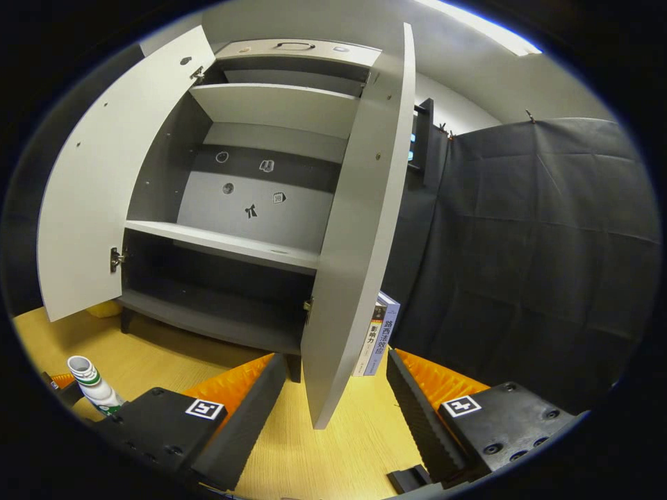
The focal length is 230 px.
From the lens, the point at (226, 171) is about 60.4 centimetres away.
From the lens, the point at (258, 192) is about 62.9 centimetres away.
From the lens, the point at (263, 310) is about 60.8 centimetres away.
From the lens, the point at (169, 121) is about 35.5 centimetres away.
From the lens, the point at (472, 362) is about 78.0 centimetres away.
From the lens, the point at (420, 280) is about 124.0 centimetres away.
